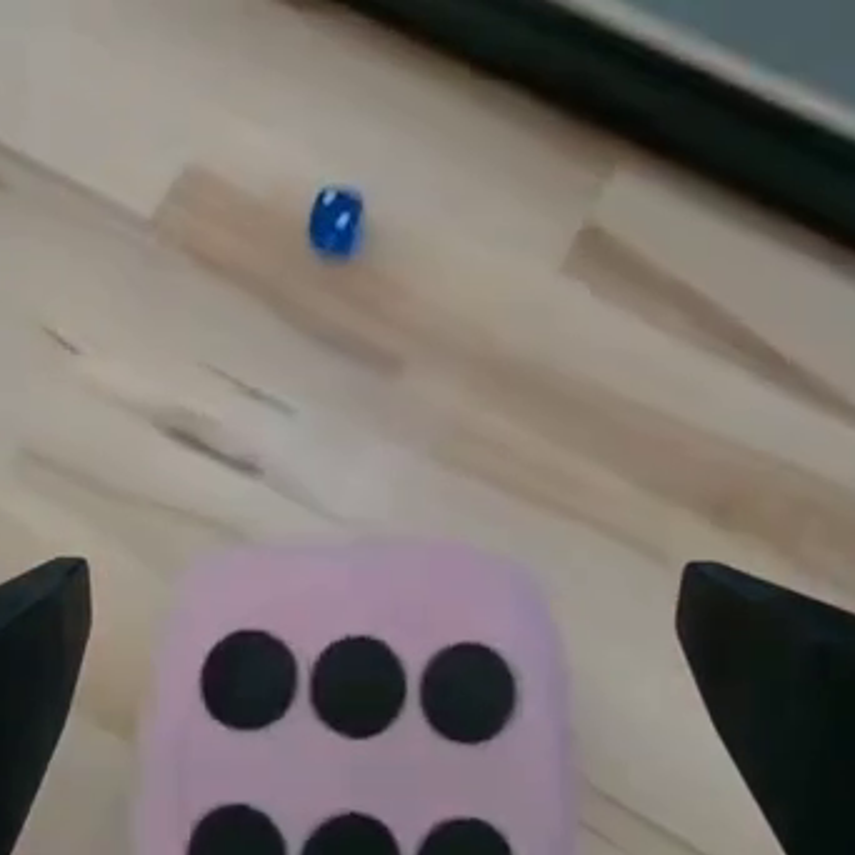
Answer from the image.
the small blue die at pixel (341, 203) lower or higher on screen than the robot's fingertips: higher
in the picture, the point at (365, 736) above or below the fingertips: below
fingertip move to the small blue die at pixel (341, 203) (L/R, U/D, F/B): left 0 centimeters, up 4 centimeters, forward 15 centimeters
